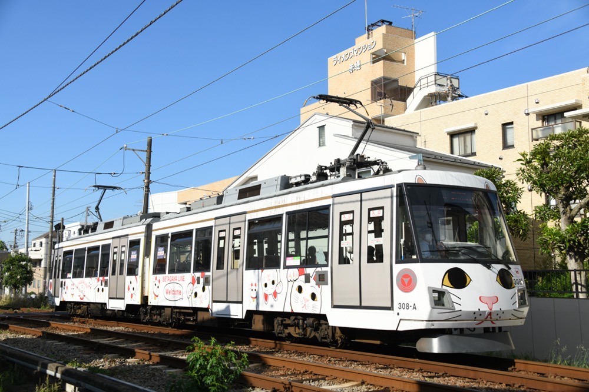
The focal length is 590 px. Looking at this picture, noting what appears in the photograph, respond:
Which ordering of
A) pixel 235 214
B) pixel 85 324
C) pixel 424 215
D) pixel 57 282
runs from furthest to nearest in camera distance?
pixel 57 282
pixel 85 324
pixel 235 214
pixel 424 215

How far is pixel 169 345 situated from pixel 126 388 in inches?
230

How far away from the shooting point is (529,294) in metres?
13.0

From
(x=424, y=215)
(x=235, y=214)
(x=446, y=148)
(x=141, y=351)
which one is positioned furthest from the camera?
(x=446, y=148)

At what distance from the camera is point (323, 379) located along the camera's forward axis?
9.17m

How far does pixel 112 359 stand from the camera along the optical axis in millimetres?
11484

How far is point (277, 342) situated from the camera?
12.6 metres

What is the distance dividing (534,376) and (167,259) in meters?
11.4

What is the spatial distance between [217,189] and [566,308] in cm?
3953

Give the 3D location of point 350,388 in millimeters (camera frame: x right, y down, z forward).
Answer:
(804, 2786, 8531)

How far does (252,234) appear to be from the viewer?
13.6 m

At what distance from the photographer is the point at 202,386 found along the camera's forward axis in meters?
7.09

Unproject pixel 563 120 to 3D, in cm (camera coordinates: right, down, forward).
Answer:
(1193, -335, 2614)

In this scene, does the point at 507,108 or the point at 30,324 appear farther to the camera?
the point at 507,108

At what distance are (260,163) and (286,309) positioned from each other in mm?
23300

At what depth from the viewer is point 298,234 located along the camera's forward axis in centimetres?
1210

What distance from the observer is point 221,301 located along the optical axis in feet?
47.3

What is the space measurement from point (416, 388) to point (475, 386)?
3.30 ft

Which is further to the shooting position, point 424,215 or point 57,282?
point 57,282

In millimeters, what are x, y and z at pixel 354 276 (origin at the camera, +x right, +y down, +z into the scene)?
(1060, 1426, 10477)

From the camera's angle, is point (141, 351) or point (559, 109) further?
point (559, 109)

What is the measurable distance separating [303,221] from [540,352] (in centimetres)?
550

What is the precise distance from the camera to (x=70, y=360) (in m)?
11.9
